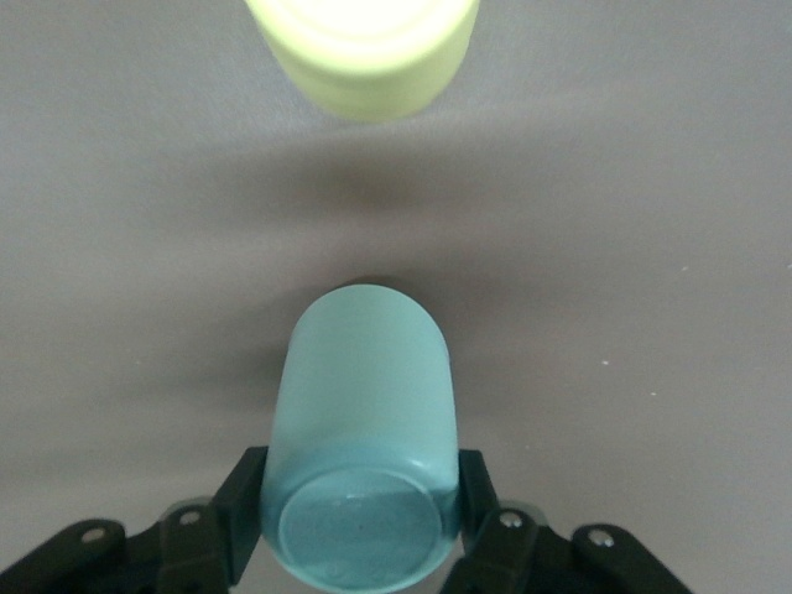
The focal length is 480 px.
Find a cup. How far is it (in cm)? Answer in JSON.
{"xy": [361, 482], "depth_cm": 12.8}
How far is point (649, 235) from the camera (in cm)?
20.8
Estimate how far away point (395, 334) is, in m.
0.177
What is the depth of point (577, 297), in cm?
21.7
